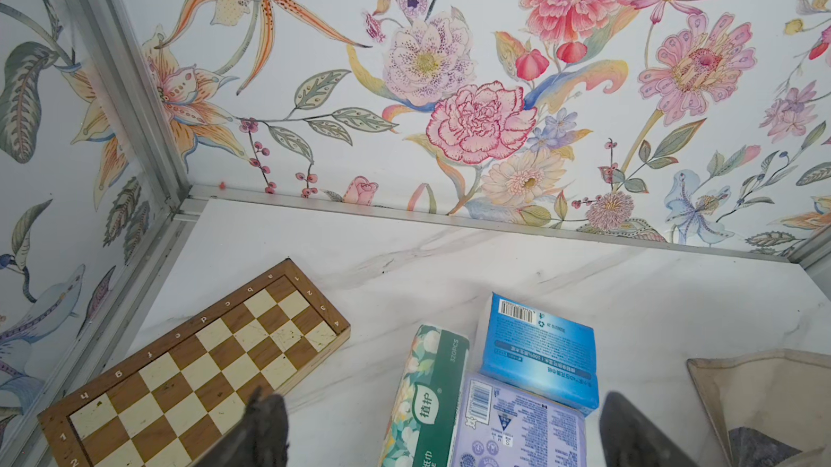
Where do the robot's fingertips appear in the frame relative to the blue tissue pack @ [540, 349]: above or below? The robot's fingertips appear below the blue tissue pack @ [540, 349] in the frame.
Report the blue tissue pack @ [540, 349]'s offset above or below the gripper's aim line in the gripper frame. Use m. The TCP, moving up or down in gripper coordinates to center on the blue tissue pack @ [540, 349], needs to go 0.221 m down.
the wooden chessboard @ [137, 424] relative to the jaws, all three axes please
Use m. 0.268 m to the left, 0.207 m down and 0.137 m forward, relative to the hand.
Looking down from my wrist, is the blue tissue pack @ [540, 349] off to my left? Nope
